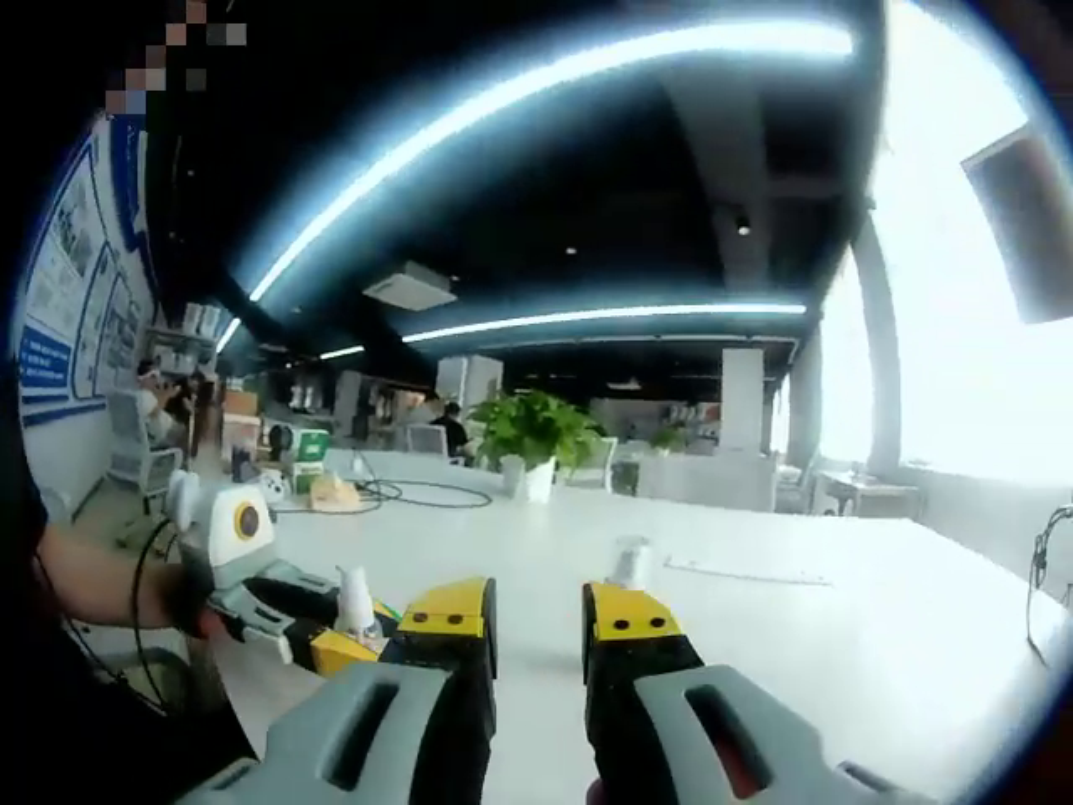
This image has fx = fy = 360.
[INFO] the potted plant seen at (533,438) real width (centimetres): 27.4
